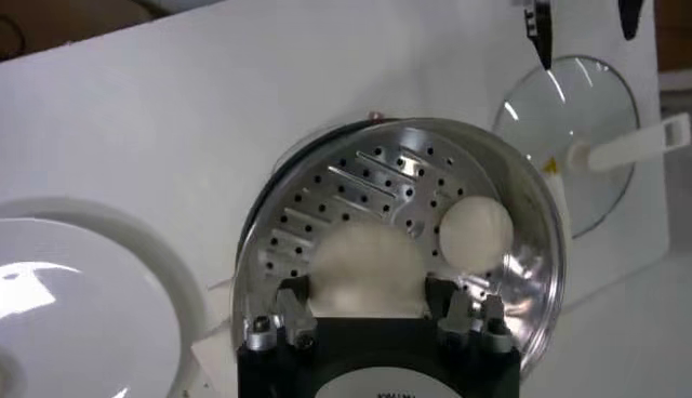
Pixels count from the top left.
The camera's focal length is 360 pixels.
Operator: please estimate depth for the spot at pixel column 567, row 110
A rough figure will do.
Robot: The depth is 0.56 meters.
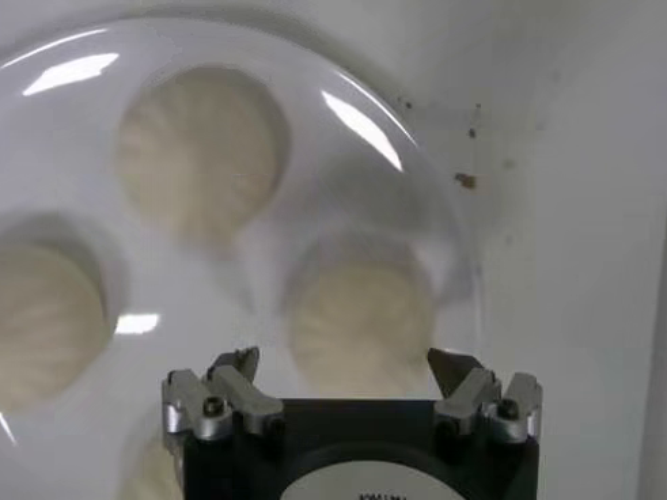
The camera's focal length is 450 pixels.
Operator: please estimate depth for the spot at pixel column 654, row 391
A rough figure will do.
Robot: The depth is 0.31 meters.
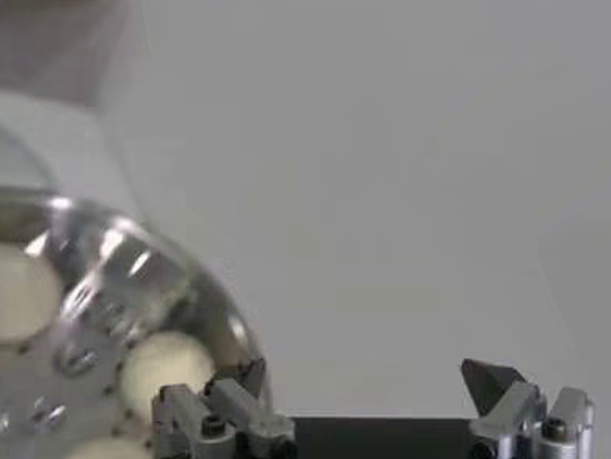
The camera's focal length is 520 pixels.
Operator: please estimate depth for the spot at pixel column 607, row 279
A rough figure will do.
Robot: The depth is 0.40 meters.
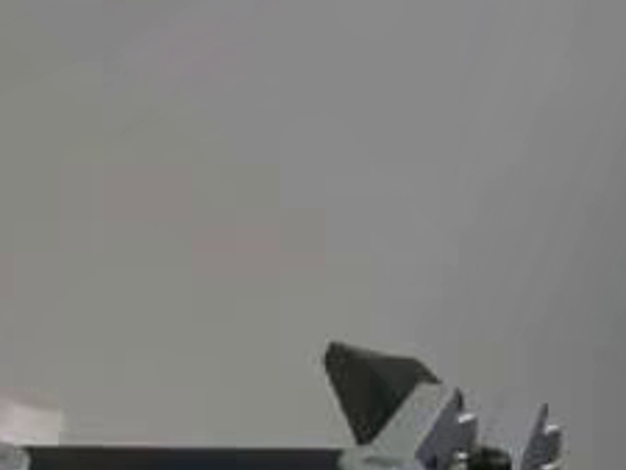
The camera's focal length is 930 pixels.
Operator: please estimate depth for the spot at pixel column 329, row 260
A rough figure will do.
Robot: The depth is 0.68 meters.
